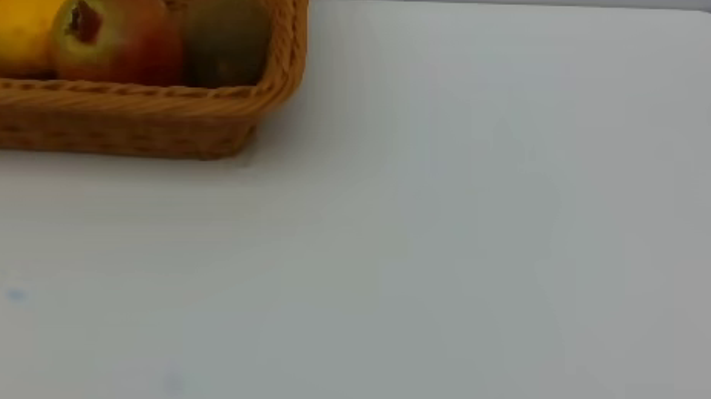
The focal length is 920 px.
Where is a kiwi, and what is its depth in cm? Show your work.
Position in the image: (228, 34)
Opposite edges: (183, 39), (272, 31)
Size in the image = √((272 − 183)² + (39 − 31)²) = 89 px
Real size ≈ 5.5 cm
Distance = focal length × real size ÷ size in the image = 920 × 5.5 ÷ 89 = 56.9 cm
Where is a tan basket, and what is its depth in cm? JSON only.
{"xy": [68, 120], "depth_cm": 52.2}
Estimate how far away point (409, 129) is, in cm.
58.2
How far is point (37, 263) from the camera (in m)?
0.50
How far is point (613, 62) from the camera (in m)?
0.64
